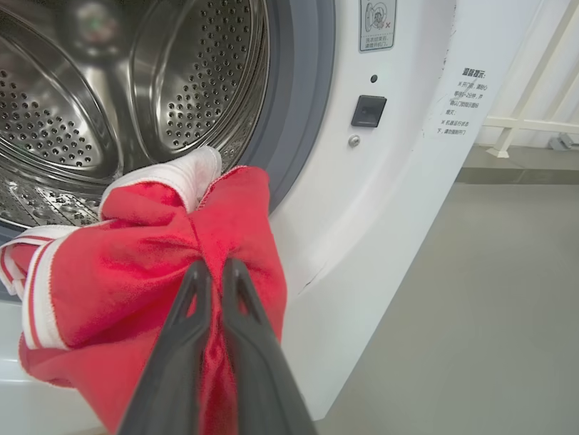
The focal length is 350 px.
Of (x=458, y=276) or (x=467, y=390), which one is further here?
(x=458, y=276)

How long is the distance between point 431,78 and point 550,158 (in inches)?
76.90

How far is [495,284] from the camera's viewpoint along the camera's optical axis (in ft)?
3.657

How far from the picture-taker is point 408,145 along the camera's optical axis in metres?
0.261

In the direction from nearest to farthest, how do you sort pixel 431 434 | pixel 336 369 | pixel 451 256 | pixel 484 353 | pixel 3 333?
pixel 3 333
pixel 336 369
pixel 431 434
pixel 484 353
pixel 451 256

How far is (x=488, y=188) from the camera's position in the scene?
5.812 feet

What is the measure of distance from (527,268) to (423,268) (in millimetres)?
458

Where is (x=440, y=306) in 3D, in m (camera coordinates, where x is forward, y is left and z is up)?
(0.933, -0.374, -0.225)

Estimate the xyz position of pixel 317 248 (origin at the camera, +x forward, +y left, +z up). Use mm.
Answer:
(305, -23, -27)

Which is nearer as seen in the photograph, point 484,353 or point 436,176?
point 436,176

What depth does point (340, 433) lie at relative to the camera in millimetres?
546

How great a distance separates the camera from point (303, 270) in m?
0.308

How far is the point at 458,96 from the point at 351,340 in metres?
0.231

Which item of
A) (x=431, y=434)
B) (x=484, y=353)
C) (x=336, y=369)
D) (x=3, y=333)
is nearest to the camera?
(x=3, y=333)

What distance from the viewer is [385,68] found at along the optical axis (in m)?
0.243

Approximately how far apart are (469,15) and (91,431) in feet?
1.586

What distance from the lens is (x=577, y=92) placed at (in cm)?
173.4

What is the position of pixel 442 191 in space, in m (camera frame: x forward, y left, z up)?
(0.285, -0.114, 0.019)

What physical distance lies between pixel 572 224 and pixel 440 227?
2.497ft

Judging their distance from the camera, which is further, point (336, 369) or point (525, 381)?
point (525, 381)

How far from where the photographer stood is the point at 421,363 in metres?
0.743

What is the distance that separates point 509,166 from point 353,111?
163.2 cm

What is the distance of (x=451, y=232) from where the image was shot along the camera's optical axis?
51.33 inches
